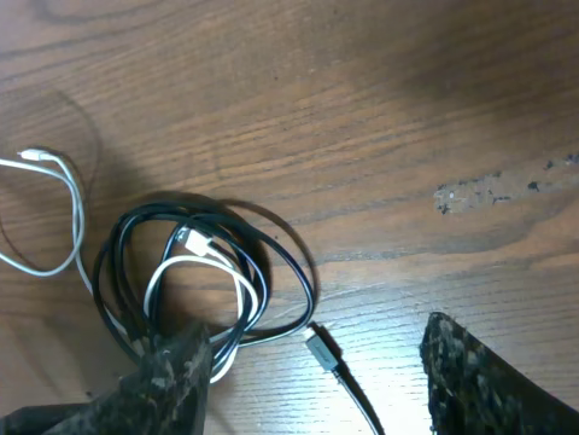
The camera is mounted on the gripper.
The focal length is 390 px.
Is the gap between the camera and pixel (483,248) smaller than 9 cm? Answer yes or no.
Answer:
no
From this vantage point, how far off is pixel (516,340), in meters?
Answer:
approximately 0.201 m
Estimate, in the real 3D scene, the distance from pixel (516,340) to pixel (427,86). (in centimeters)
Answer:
approximately 14.4 cm
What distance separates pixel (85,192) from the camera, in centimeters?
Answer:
approximately 29.6 cm
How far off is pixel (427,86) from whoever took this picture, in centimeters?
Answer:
approximately 20.9 cm
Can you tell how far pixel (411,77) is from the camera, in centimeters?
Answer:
approximately 21.2 cm
